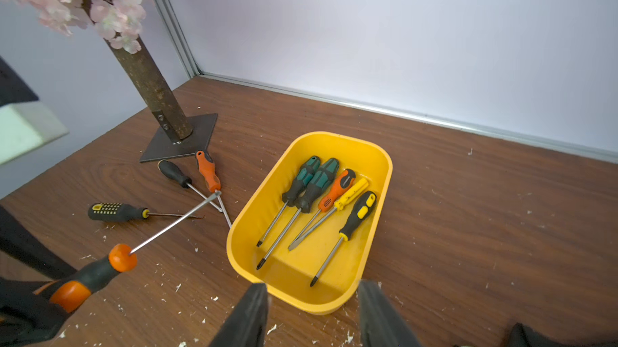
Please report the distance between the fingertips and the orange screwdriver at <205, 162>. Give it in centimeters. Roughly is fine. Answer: roughly 41 centimetres
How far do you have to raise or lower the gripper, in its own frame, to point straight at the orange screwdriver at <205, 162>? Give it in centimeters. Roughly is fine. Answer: down: 10 centimetres
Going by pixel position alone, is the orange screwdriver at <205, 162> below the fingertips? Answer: no
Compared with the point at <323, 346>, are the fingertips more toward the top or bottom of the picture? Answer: top
